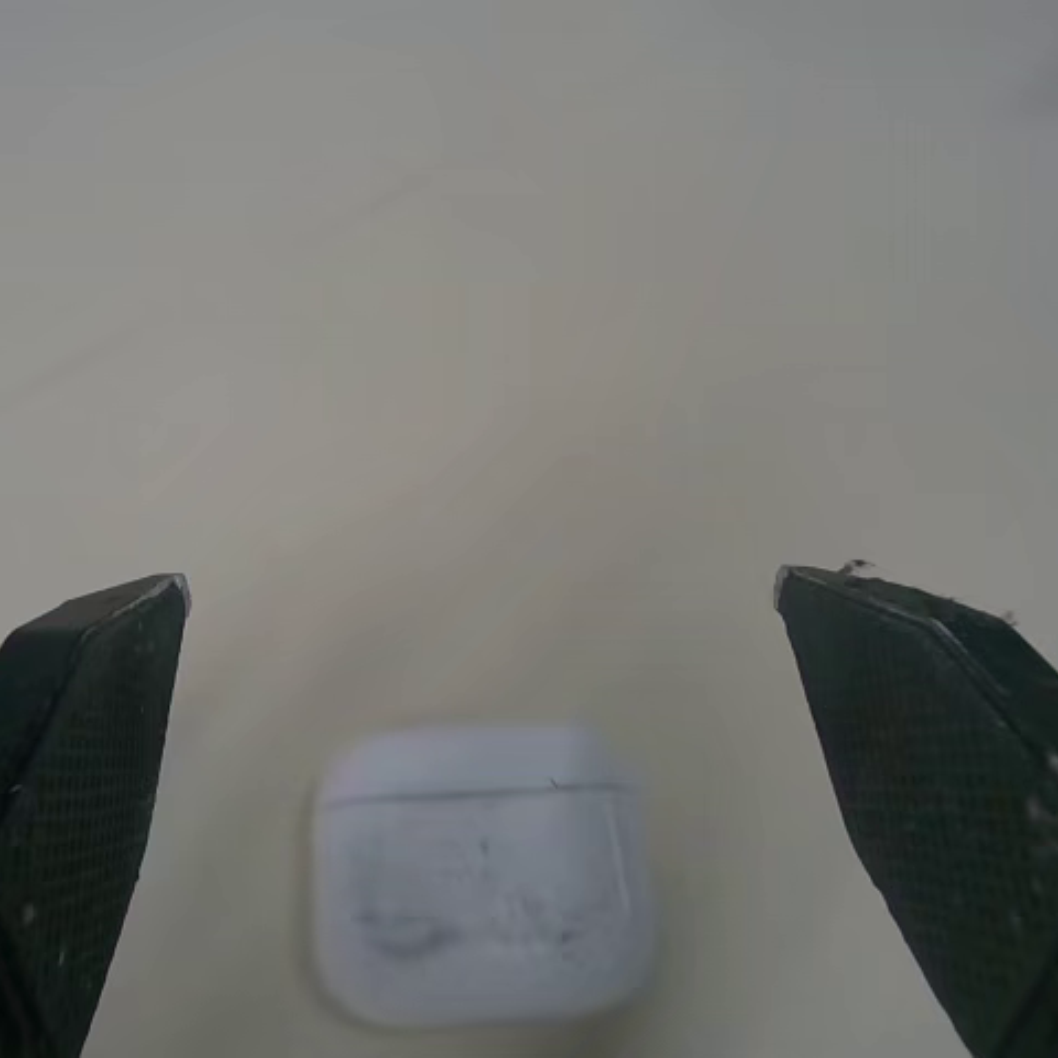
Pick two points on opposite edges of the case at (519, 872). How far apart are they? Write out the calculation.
Physical size ≈ 5.2 cm
Opposite edges: (308, 884), (647, 865)
Size in pixels = √((647 - 308)² + (884 - 865)²) = 340 px
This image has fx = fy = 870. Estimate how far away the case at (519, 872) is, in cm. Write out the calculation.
Distance = focal length × physical size / size in pixels = 870 × 5.2 / 340 = 13.3 cm
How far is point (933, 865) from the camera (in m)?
0.07
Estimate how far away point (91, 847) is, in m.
0.07
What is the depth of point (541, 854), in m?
0.14
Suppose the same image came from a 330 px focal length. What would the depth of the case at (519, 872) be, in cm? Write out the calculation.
Distance = focal length × physical size / size in pixels = 330 × 5.2 / 340 = 5.0 cm
